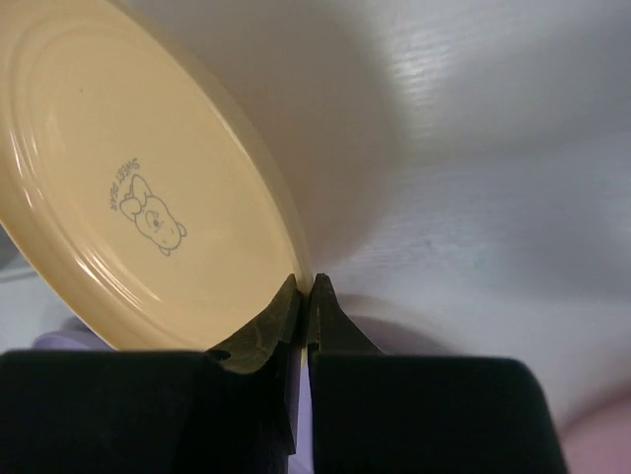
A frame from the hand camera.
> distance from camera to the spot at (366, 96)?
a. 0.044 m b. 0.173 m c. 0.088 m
b.
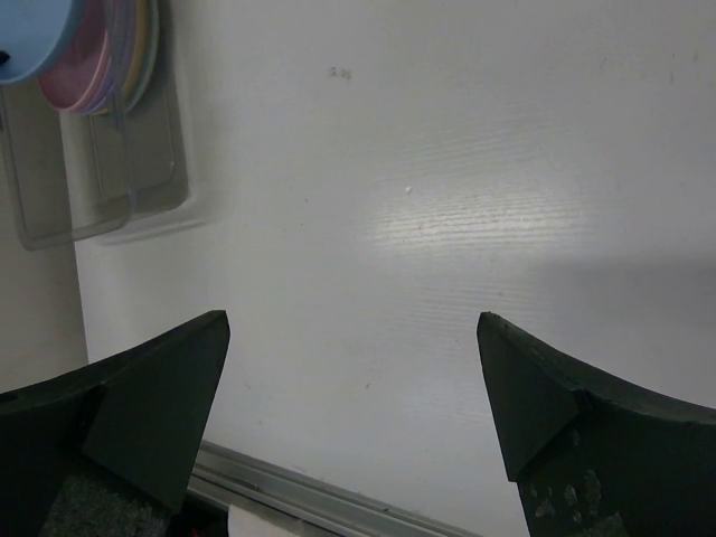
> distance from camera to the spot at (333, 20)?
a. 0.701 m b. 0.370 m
b.
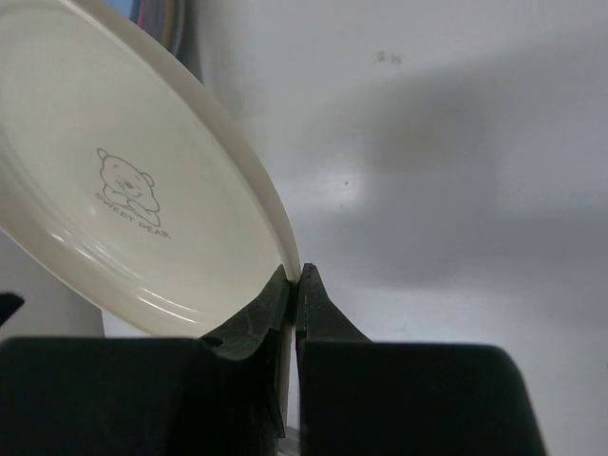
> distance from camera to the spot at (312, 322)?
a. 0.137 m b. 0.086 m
b.
